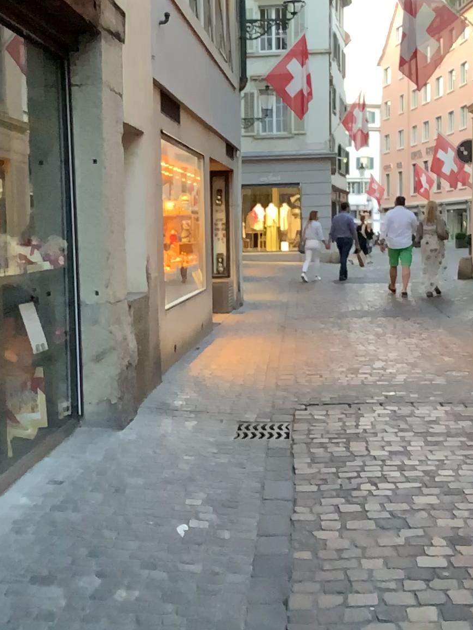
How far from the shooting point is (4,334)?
182 inches

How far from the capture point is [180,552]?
361cm

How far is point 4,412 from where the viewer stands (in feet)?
15.4

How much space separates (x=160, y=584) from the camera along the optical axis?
3.28m

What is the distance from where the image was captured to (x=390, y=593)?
3.16 metres

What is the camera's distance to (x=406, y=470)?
4655 millimetres

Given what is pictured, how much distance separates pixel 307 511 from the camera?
13.5 ft
